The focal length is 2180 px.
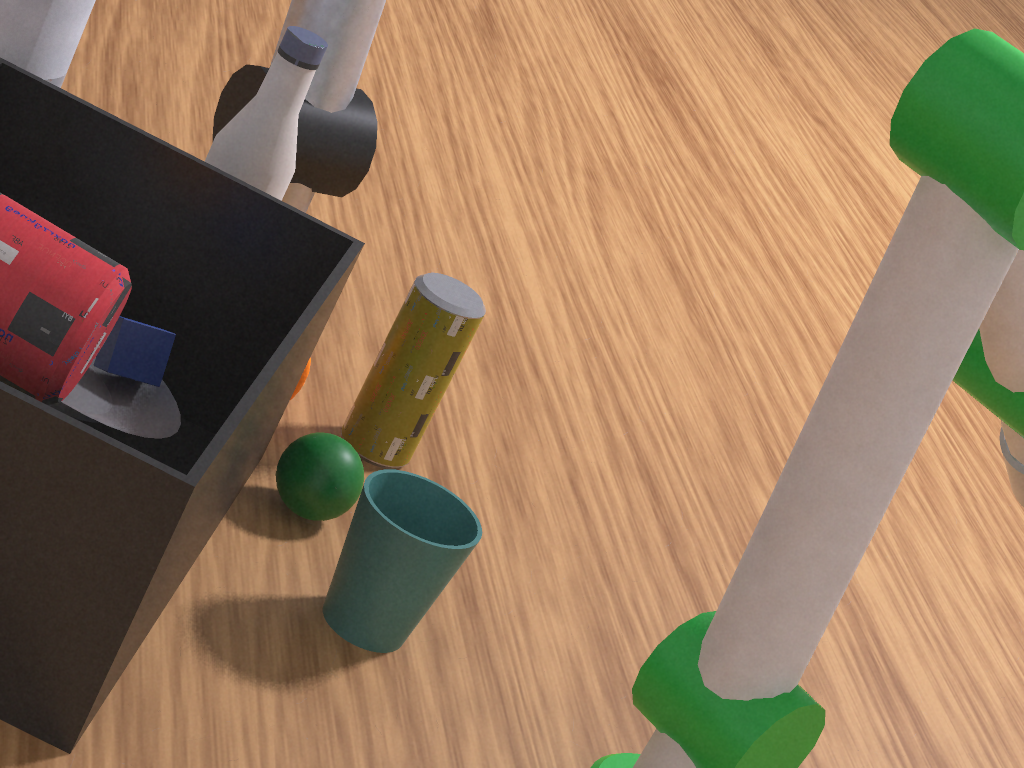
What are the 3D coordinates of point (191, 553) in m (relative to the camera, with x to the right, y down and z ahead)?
(-0.183, 0.097, 1.244)

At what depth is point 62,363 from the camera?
3.658ft

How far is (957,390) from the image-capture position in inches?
87.28

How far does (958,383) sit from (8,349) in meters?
0.545

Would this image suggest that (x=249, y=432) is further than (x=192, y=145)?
No

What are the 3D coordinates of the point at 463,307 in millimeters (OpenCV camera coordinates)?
(-33, -51, 1466)

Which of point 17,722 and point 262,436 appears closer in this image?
point 17,722

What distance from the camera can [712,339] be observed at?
6.644ft

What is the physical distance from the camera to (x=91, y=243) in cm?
140.8

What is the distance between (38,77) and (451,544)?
0.395 m

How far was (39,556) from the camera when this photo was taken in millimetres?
1064

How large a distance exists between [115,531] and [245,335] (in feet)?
1.238

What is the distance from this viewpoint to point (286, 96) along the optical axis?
148.8 centimetres

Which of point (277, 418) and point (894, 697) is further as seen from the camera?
point (894, 697)

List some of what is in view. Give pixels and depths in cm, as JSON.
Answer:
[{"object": "ball", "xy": [319, 476], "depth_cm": 137.7}, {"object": "can", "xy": [413, 370], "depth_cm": 147.9}]

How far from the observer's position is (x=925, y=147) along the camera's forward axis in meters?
1.016

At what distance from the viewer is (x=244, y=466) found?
1320 mm

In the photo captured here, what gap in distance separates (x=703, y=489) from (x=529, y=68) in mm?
910
